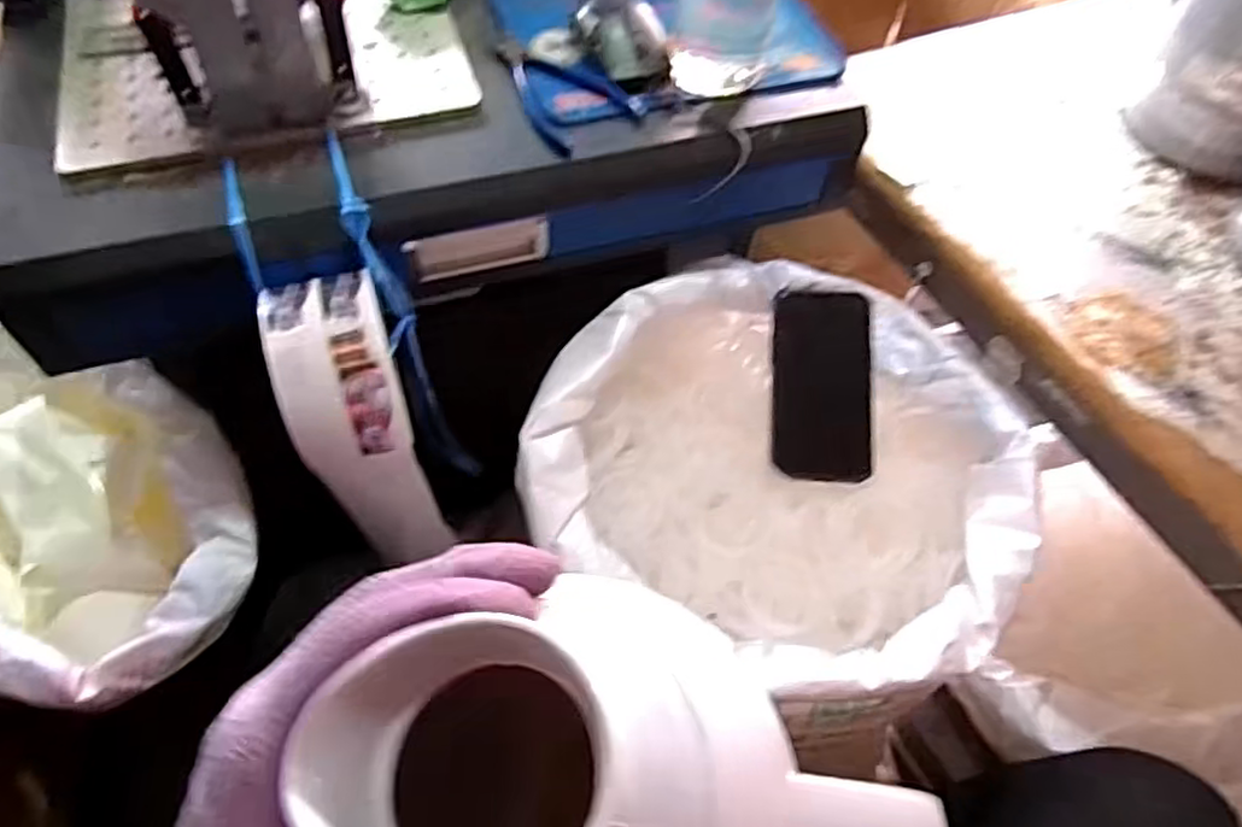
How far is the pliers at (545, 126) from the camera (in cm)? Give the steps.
Edges: (505, 44), (563, 158)
True span across the view: about 9.8 cm
Span in pixels = sqrt((563 - 505)^2 + (158 - 44)^2) = 128 px
Focal length: about 780 px
Distance = focal length * true span / span in pixels = 780 * 9.8 / 128 = 59.7 cm
